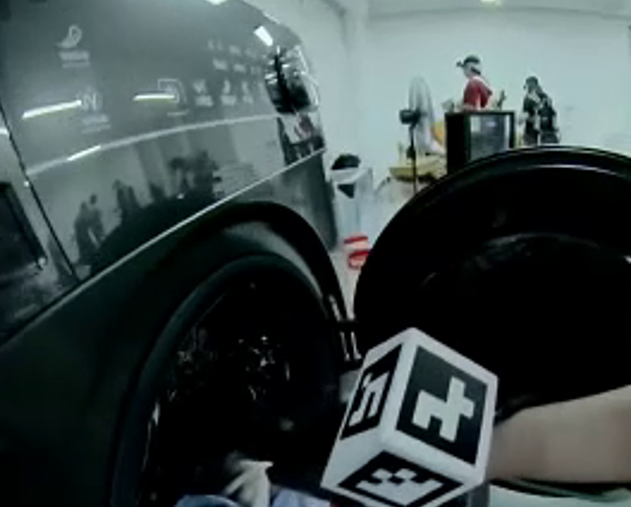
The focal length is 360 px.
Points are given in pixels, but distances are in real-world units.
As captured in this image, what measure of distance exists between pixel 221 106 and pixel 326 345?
0.987 ft

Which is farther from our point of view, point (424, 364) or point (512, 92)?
point (512, 92)

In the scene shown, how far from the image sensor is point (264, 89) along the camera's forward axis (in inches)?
11.13

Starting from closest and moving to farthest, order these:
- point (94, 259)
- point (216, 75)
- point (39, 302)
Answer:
point (39, 302) < point (94, 259) < point (216, 75)

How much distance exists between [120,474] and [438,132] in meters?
4.011

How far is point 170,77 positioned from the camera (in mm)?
179

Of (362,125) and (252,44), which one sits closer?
(252,44)

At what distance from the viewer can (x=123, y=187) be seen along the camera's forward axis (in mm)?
146

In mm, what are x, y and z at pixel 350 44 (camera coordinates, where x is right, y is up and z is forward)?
(376, 2722, 4579)

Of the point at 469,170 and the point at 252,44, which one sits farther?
the point at 469,170

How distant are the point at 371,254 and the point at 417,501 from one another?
280 mm

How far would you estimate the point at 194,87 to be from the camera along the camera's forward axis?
0.649 feet

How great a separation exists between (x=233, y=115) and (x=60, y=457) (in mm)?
206

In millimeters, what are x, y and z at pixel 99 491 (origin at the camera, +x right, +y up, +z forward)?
(-91, -88, 114)

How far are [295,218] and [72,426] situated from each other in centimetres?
23.4

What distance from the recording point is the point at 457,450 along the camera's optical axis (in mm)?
146

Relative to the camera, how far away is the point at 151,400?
0.495 feet

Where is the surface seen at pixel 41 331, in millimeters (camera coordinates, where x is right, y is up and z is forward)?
(-93, -21, 107)

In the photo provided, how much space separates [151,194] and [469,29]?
18.338 feet

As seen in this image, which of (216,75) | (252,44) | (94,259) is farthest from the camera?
(252,44)

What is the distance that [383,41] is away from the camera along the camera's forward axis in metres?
4.706

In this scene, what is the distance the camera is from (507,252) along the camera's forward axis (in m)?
0.309

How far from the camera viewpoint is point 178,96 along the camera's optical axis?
0.604 ft
